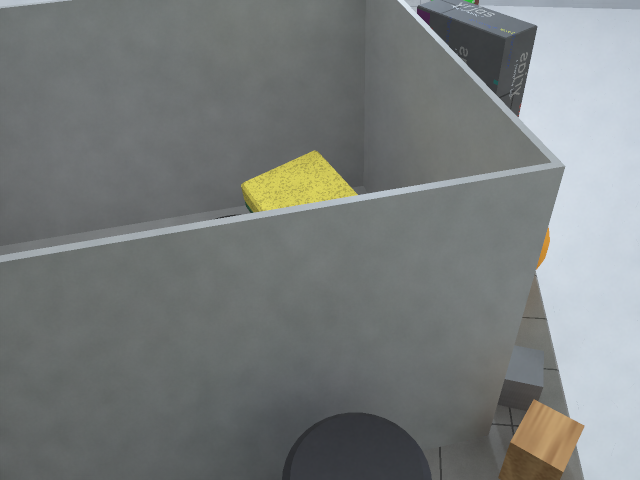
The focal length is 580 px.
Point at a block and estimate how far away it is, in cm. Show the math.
Position in the image: (523, 378)
Edges: (516, 408), (533, 349)
Span in pixels = √((533 - 516)² + (408 - 349)²) = 61 px
Actual span ≈ 4.3 cm
Distance = focal length · actual span / span in pixels = 580 · 4.3 / 61 = 40.9 cm
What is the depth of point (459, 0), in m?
0.50
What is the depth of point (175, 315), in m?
0.26
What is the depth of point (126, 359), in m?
0.27
